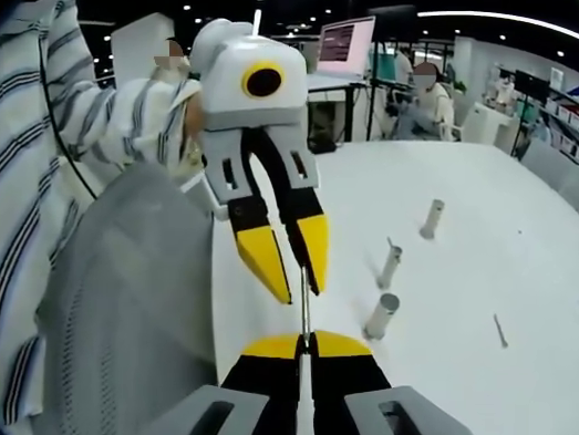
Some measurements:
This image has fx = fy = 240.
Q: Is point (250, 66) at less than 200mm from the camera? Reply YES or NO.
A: YES
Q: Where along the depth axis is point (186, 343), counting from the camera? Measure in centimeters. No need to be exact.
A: 22cm
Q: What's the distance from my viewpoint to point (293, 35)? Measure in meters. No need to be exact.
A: 4.39m
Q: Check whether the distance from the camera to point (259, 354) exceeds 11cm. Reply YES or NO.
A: NO
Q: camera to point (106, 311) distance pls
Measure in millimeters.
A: 168mm
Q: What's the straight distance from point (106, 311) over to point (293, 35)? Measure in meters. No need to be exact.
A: 6.14m
